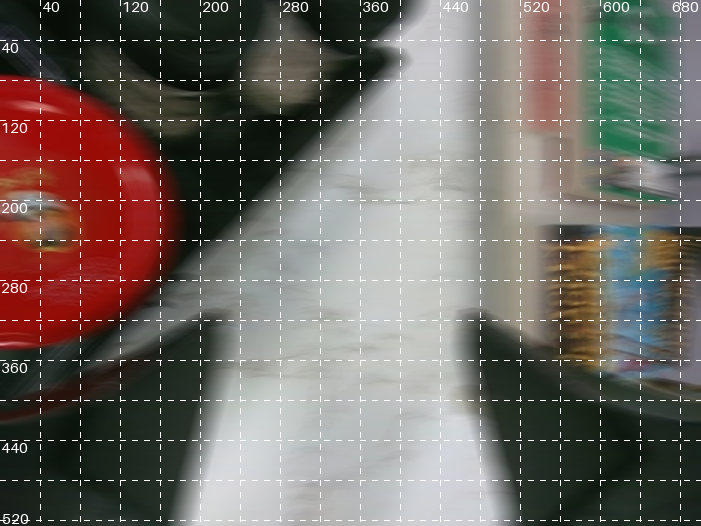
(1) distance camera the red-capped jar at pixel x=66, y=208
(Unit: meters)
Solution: 0.105 m from the camera.
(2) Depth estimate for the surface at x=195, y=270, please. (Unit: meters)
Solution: The camera is 0.254 m from the surface at x=195, y=270.
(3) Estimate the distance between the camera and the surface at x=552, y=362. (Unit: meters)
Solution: Around 0.098 m.
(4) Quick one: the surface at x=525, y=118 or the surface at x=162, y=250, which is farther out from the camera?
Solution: Looks like the surface at x=525, y=118.
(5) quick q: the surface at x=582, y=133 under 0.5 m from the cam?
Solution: Yep
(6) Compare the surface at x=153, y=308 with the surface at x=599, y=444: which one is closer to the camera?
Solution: Going with the surface at x=599, y=444.
